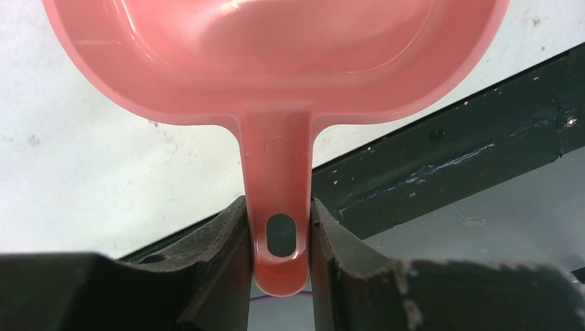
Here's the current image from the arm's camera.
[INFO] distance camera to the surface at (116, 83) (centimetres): 9.9
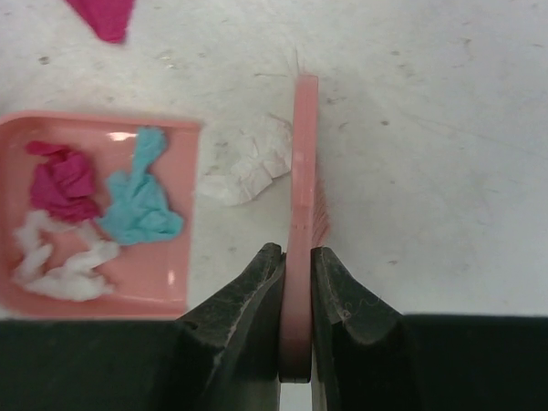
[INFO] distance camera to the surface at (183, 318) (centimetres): 8.0
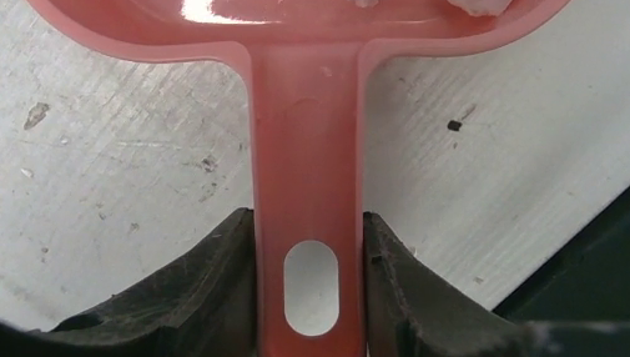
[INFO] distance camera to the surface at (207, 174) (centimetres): 17.2
